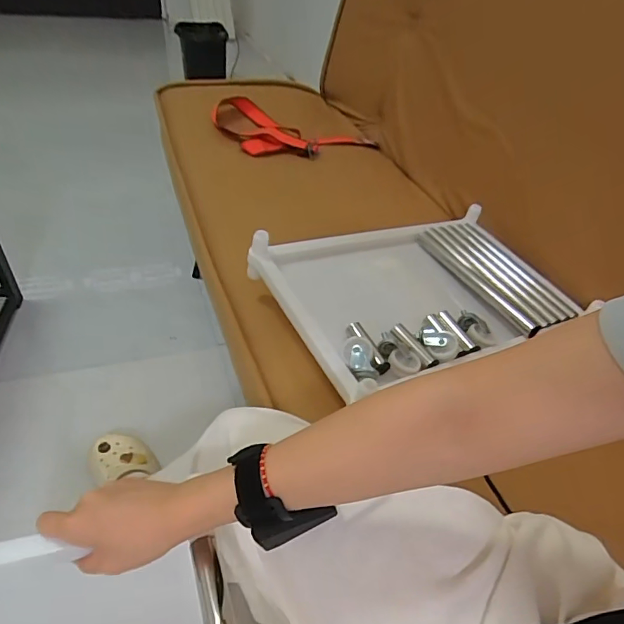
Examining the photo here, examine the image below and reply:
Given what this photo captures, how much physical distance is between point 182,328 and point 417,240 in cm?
65.6

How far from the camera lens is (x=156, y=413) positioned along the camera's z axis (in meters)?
1.026

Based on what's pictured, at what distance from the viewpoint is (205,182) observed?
1.068 m

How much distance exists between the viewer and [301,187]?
1143 millimetres

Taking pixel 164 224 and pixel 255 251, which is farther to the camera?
pixel 164 224

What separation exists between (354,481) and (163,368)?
2.812ft

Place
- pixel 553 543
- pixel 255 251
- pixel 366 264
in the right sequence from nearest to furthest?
1. pixel 553 543
2. pixel 255 251
3. pixel 366 264

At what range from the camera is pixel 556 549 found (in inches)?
14.28

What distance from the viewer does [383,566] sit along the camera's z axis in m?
0.362

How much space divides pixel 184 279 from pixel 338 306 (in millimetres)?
815

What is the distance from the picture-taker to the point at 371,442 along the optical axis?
294 millimetres

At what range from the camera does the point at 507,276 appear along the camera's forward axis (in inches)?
31.27

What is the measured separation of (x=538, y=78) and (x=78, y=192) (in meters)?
1.225

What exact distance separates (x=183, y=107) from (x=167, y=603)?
4.088 feet

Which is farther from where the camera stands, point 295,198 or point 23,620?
point 295,198

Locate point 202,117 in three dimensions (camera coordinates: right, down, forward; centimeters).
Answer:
(-30.0, -52.8, 138.7)

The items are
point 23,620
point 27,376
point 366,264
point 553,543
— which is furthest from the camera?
point 27,376

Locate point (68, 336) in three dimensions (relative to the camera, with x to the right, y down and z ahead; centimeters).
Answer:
(-56.1, 5.9, 112.2)

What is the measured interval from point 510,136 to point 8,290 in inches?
49.64

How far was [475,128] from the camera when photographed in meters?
1.153

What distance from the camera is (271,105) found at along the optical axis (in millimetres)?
1435

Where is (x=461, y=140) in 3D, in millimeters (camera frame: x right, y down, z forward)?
(349, -394, 1160)
